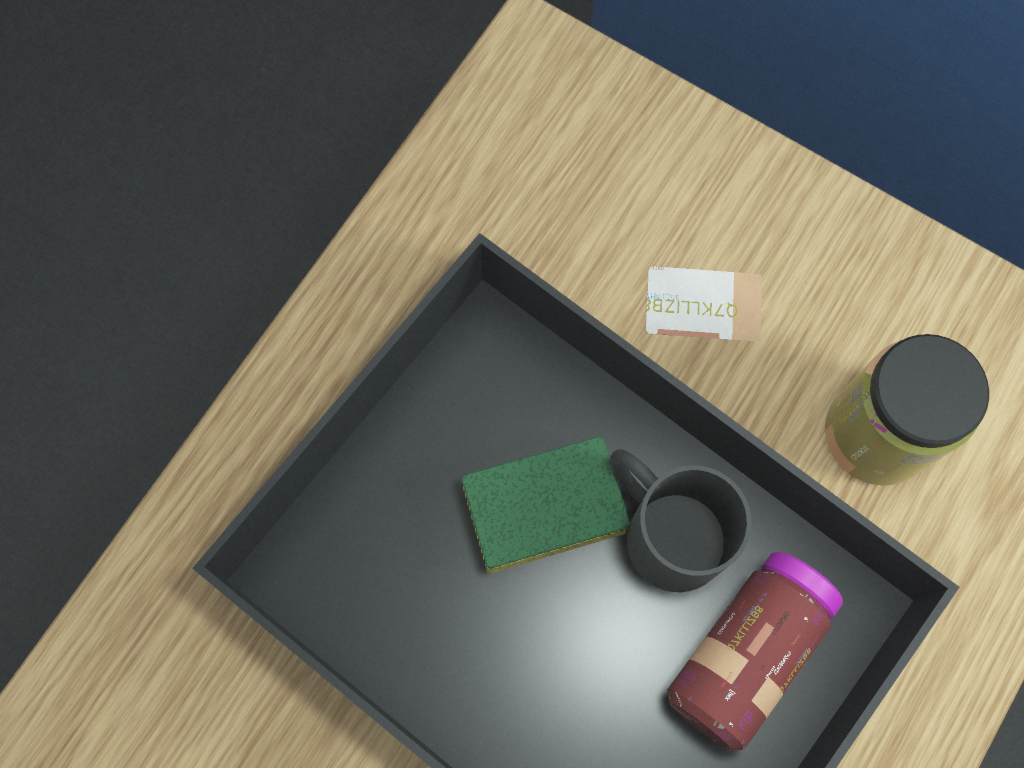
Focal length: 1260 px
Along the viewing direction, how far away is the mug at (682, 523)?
89.6cm.
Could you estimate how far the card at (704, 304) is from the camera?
94.9cm.
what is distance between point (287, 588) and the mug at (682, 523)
28.4cm.
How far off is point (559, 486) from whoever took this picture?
87.6cm.
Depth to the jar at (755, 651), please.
81.6cm.
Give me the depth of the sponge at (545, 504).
87.2cm.
